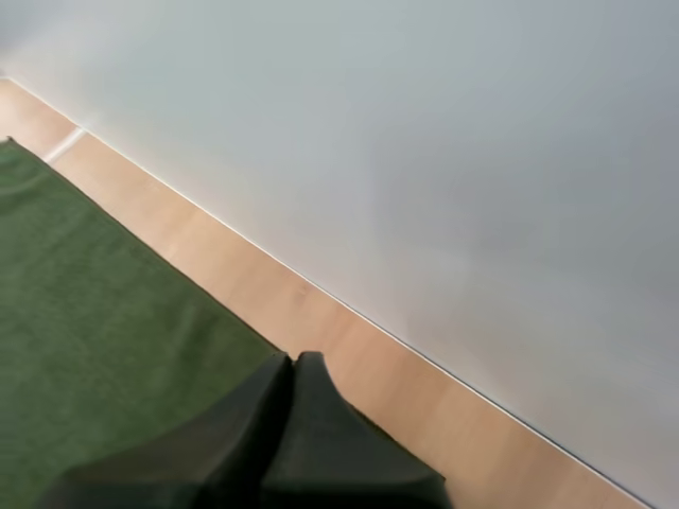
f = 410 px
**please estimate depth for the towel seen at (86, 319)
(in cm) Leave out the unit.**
34.3

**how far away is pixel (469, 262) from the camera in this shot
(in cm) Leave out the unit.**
24.0

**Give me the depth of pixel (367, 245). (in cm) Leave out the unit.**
27.7

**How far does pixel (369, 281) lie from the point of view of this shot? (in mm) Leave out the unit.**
299

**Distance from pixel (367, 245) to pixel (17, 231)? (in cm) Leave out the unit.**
35.5

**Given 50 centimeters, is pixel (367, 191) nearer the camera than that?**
yes

